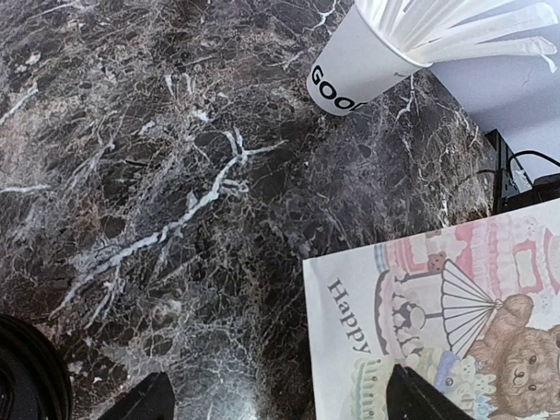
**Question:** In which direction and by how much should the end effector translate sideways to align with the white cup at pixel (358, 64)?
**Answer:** Right: 6.8cm.

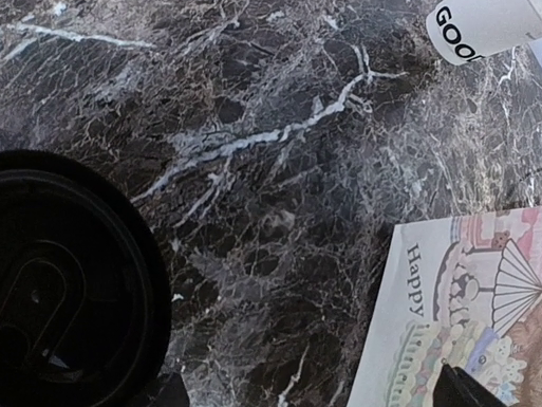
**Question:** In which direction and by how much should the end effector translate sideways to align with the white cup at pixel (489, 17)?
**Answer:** Right: 15.1cm.

